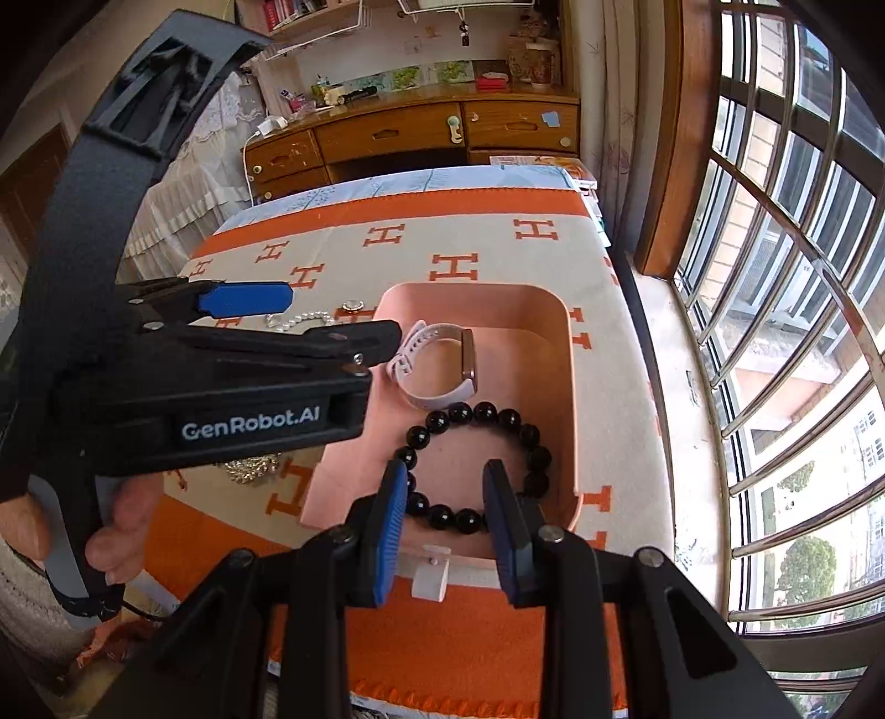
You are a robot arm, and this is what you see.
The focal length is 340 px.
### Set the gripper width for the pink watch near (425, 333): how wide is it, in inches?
2.4 in, roughly.

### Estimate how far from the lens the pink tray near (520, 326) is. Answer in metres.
About 0.245 m.

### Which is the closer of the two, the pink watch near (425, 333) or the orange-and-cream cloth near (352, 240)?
The pink watch, it seems.

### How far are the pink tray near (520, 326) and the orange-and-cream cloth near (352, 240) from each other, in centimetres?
About 25.2 cm, straight-line.

